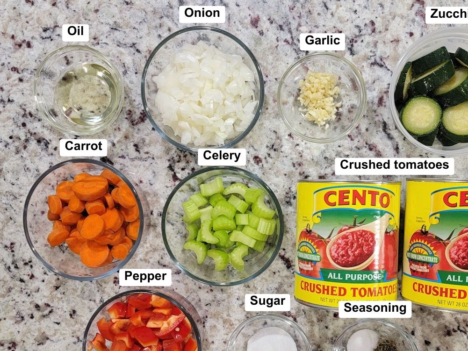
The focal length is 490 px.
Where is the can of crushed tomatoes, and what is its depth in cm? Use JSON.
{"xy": [458, 244], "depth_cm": 43.7}
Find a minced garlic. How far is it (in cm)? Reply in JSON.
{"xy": [319, 97], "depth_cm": 49.5}
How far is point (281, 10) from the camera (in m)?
0.513
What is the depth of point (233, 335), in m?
0.520
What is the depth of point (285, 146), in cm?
51.8
